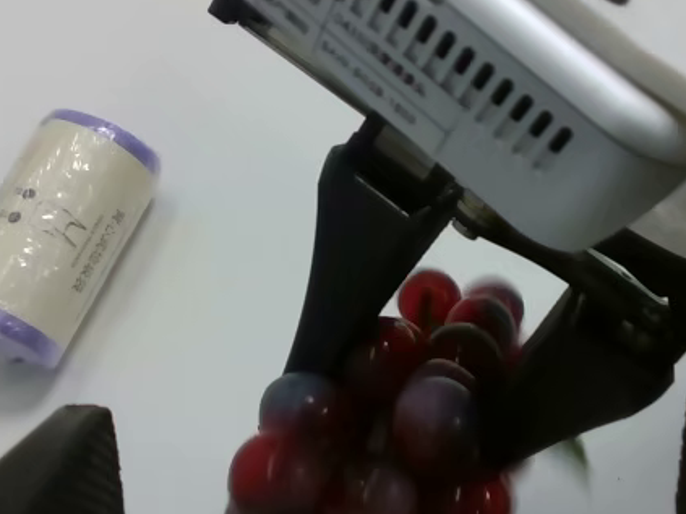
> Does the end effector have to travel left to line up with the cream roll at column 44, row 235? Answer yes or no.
yes
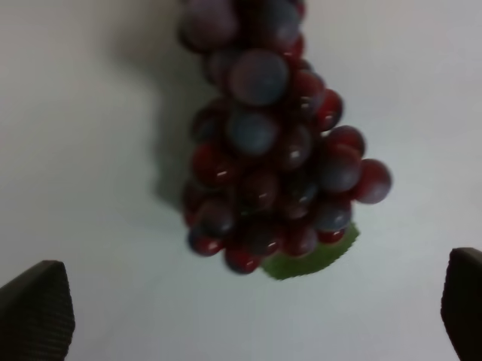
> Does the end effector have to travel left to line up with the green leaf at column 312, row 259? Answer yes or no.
no
